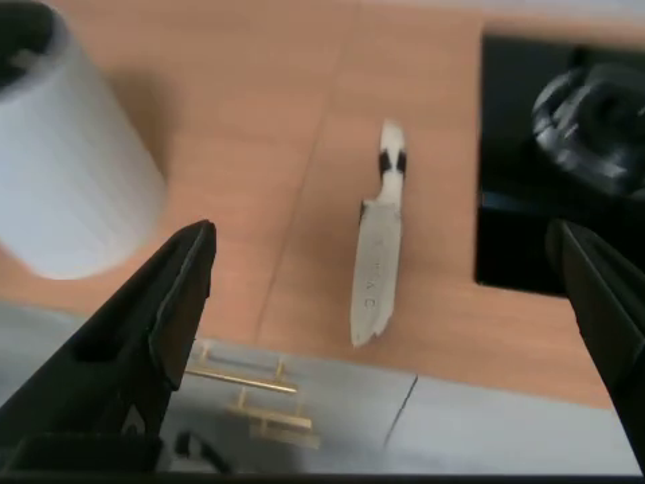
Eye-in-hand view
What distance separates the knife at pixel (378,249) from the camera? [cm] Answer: 41.5 cm.
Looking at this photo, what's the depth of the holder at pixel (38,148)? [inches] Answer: 12.8 in.
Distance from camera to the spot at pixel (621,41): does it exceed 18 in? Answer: Yes.
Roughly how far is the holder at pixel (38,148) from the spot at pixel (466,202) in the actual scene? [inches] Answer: 14.8 in.
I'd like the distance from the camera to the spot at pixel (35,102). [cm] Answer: 31.0 cm.
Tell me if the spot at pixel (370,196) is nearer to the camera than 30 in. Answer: Yes.
